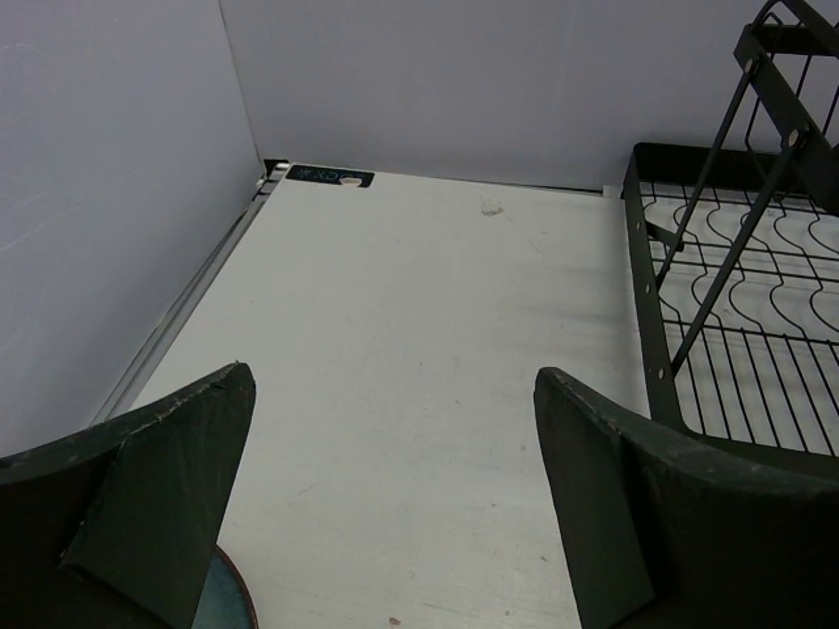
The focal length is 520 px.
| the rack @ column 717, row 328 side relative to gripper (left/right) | Right. |
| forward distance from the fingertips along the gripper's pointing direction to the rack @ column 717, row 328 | 20.4 cm. |
